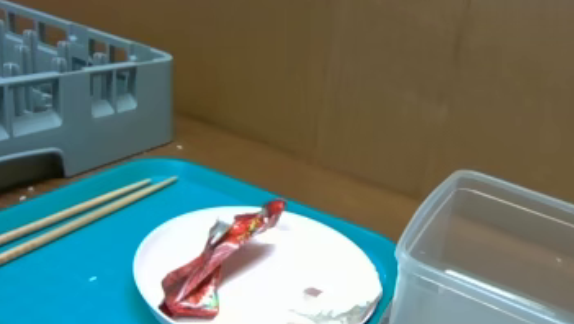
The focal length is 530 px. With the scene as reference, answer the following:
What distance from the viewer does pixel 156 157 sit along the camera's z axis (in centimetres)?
58.2

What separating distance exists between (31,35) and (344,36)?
0.37 m

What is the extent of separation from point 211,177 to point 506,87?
0.33m

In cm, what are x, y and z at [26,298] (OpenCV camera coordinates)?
(-17.2, 9.3, 38.1)

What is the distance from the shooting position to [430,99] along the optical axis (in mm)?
594

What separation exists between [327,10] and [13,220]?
15.22 inches

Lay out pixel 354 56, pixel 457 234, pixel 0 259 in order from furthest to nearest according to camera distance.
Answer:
pixel 354 56
pixel 457 234
pixel 0 259

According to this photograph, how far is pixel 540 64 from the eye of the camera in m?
0.52

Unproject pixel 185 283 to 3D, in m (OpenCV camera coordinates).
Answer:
(-0.069, 0.086, 0.383)

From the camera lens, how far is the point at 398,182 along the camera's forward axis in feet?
2.11

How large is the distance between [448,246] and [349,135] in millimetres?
241

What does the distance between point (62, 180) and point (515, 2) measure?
0.48 metres

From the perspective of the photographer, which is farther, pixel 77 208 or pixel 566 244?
pixel 77 208

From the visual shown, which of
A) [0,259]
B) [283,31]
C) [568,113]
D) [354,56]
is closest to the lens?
[0,259]

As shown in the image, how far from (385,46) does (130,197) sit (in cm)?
31.6

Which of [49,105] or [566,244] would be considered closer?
[566,244]

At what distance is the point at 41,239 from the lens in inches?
17.18

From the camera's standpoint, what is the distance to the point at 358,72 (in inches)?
24.79

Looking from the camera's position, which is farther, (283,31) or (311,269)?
(283,31)

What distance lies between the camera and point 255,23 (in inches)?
27.01

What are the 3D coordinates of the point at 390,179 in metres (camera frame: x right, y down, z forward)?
(0.129, 0.021, 0.648)

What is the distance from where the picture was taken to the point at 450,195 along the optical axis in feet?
1.32

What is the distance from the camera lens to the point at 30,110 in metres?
0.52
